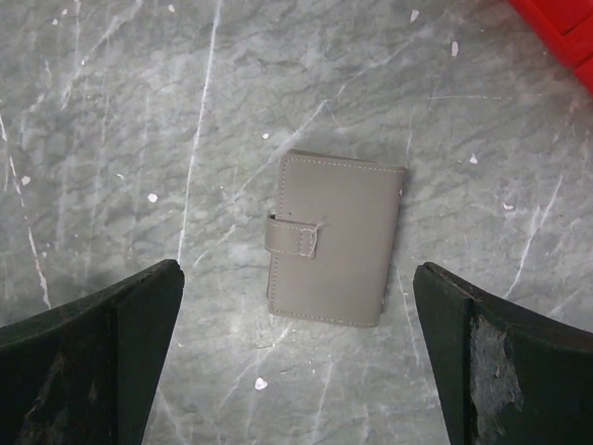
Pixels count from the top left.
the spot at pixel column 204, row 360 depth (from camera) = 31 cm
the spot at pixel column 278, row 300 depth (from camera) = 26 cm
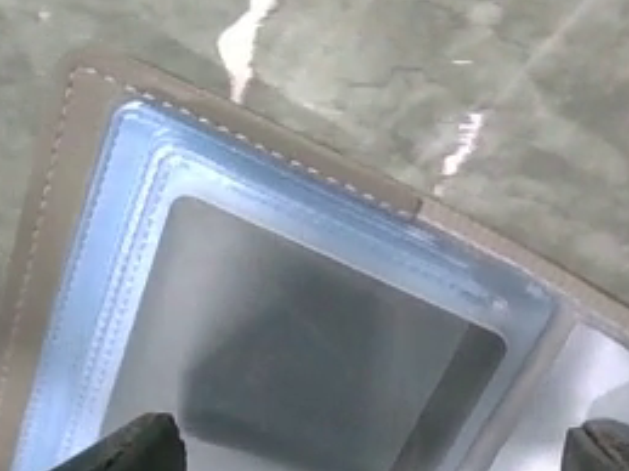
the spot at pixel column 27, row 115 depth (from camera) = 17 cm
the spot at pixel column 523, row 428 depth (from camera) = 16 cm
